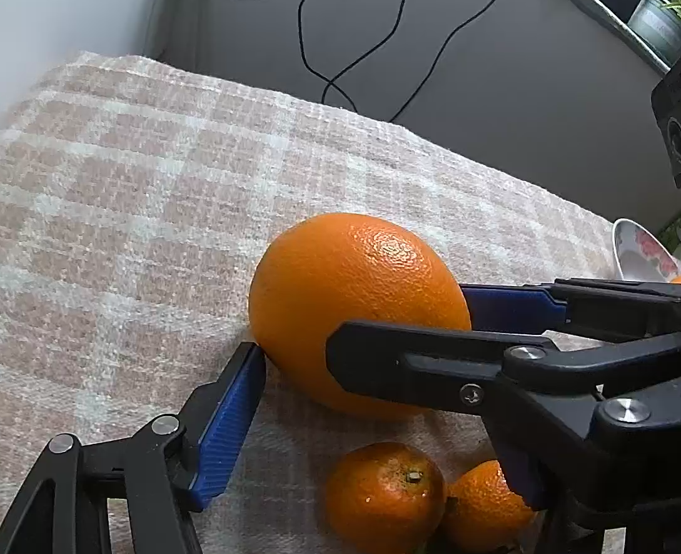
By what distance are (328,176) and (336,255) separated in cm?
11.3

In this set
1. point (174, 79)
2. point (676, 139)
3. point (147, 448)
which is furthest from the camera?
point (174, 79)

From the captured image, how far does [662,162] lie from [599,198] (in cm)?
17.9

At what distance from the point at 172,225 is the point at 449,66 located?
1.557ft

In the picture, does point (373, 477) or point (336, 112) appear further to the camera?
point (336, 112)

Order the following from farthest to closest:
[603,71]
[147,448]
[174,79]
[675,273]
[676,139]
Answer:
[603,71] > [675,273] > [174,79] > [676,139] > [147,448]

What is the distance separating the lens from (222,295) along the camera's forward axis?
0.479ft

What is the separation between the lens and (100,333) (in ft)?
0.388

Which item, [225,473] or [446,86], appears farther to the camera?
[446,86]

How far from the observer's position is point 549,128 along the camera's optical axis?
548 mm

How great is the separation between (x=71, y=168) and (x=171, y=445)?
0.147 metres

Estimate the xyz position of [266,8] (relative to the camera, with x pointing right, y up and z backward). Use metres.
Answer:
(-0.100, 0.333, -0.392)

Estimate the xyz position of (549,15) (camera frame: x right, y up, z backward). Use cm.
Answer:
(28.6, 36.0, -38.4)

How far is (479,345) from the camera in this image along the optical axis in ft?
0.245

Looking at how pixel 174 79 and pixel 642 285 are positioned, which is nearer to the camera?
pixel 642 285

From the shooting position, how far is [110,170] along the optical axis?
0.154 metres

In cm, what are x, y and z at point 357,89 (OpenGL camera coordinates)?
(2.1, 26.2, -49.4)

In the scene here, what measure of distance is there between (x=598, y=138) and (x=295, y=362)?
2.337 ft

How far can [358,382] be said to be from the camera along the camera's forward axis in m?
0.092

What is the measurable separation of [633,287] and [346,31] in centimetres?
44.9

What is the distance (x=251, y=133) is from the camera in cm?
20.2

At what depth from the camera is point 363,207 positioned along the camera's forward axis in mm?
203

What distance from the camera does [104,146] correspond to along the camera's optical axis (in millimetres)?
160
